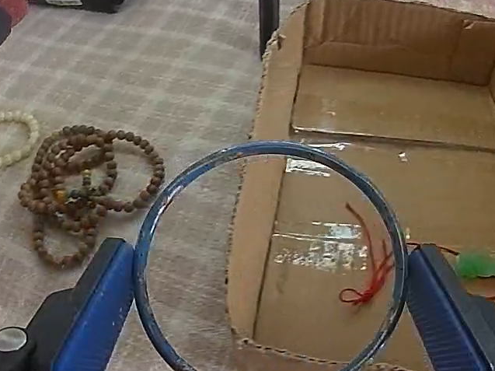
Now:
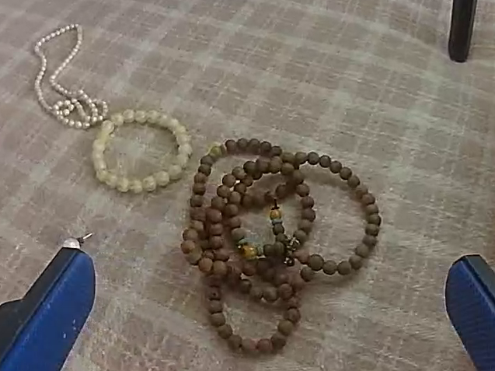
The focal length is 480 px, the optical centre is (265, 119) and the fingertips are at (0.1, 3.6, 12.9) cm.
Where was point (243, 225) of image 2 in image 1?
[65, 182]
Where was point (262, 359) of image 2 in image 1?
[66, 272]
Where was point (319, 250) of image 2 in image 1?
[115, 197]
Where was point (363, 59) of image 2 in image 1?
[180, 65]
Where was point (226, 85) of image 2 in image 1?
[72, 91]
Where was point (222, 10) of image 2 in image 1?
[82, 37]
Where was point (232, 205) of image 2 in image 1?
[57, 168]
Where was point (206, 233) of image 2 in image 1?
[37, 187]
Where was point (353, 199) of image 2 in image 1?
[148, 163]
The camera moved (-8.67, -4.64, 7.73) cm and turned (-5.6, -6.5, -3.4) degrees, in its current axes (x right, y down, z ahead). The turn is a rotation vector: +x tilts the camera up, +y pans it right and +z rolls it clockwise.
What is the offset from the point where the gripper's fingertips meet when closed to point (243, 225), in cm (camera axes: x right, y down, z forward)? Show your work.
In image 1: (65, 182)
Lens distortion: too large to triangulate
Estimated depth ≈ 23.2 cm
Right of the camera = (x - centre x) * depth / focal length = (243 - 265) * 23.2 / 480 = -1.1 cm
Down from the camera = (y - centre y) * depth / focal length = (225 - 119) * 23.2 / 480 = 5.1 cm
From the fingertips = (right, down, depth) - fingertips = (-1.1, 5.1, 23.2) - (0.1, 3.6, 12.9) = (-1.2, 1.5, 10.3) cm
If I closed now, would that point be between the fingertips? no
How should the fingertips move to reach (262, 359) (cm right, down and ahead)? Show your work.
In image 1: (66, 272)
Lens distortion: significant, but it mostly cancels in the depth
Corrected for the turn = (66, 272) rotated by (5.6, 6.5, 3.4) degrees = (124, 207)
Disparity in y = 207 - 359 = -152 px
Pixels from centre = 207 - 119 = 88 px
Depth = (focal length * move down - pixels from centre * move ahead) / disparity = (480 * (-4.64) - 88 * 7.73) / (-152) = (-2227.2 - 680.24) / (-152) = -2907.44 / (-152) = 19.1 cm
Right of the camera ≈ -0.1 cm
Down from the camera ≈ 10.5 cm
From the fingertips = (right, down, depth) - fingertips = (-0.1, 10.5, 19.1) - (0.1, 3.6, 12.9) = (-0.2, 6.9, 6.2) cm
If I closed now, would that point be between the fingertips? no
